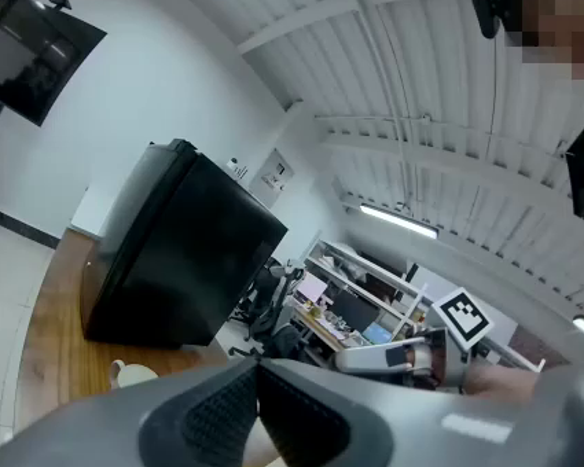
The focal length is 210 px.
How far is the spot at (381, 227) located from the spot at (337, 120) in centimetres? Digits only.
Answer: 243
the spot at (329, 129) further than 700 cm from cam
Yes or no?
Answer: No
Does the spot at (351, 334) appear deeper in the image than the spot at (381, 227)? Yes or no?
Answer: No
